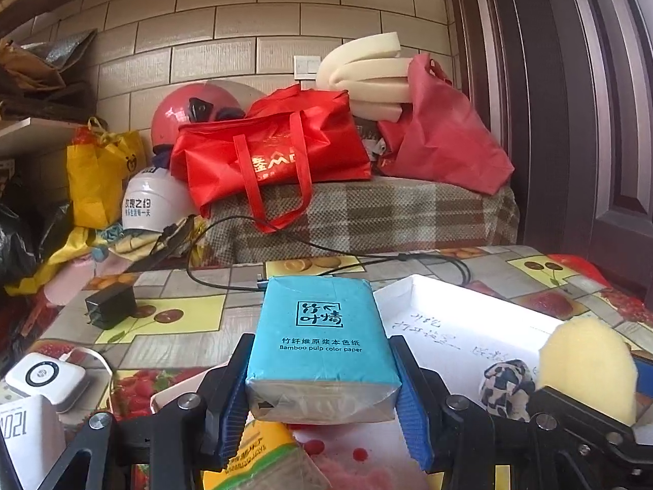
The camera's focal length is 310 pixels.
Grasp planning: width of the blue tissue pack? 5cm
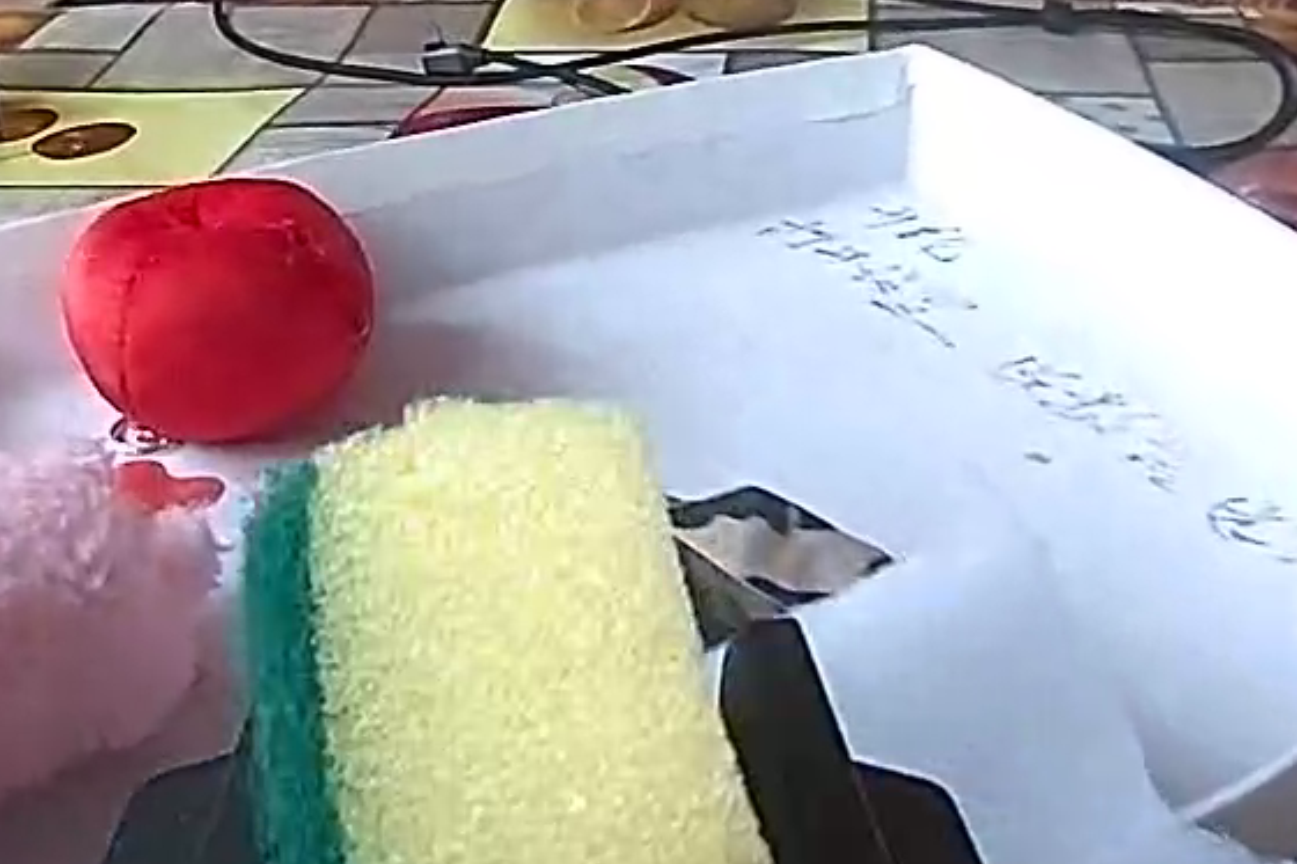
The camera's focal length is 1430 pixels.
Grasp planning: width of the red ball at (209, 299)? 7cm
